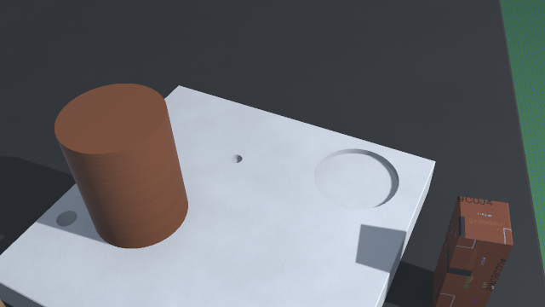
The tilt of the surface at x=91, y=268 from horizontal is 0 degrees.
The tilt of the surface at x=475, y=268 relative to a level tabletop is 90 degrees.
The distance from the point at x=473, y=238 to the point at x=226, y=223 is 12.6 cm.
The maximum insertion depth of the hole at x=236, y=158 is 0.3 cm.
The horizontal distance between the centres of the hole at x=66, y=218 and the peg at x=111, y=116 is 4.1 cm.
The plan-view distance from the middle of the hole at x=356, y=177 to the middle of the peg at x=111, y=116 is 12.3 cm.
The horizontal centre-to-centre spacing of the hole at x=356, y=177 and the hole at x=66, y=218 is 16.4 cm.
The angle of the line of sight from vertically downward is 47 degrees.
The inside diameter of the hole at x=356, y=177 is 4.9 cm.
